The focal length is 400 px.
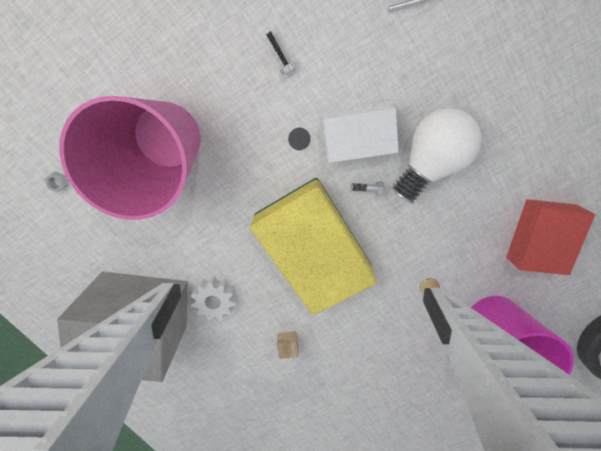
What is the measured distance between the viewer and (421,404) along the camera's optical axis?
492 mm

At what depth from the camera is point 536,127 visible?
1.190 ft

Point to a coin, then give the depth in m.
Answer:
(299, 139), 0.366 m

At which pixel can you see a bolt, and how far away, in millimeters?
(369, 188), 375 millimeters

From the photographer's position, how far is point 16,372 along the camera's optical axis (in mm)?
1262

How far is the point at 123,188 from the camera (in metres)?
0.320

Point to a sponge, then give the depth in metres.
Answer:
(313, 247), 0.371 metres

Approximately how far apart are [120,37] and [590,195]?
0.453m

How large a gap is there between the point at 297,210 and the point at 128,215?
0.139 metres

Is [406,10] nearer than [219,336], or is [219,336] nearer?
[406,10]

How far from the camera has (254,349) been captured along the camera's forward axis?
1.512 feet

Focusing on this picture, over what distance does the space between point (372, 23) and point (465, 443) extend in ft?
1.669

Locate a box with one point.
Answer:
[361,133]

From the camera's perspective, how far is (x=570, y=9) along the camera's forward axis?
1.070 feet

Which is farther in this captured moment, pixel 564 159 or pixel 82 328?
pixel 564 159

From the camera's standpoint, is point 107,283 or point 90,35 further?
point 107,283

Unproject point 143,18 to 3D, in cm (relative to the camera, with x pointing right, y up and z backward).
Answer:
(-13.0, 17.0, -33.1)

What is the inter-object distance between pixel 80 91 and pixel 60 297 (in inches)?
8.78

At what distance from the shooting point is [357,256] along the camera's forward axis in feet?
1.230

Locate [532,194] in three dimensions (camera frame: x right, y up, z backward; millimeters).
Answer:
(224, 30, -387)

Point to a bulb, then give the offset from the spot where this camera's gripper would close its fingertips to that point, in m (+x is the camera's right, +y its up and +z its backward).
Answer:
[439,150], offset (0.110, 0.085, -0.166)

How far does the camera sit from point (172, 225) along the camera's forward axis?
40.2 centimetres

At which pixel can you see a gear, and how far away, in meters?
[211, 305], 0.427 meters
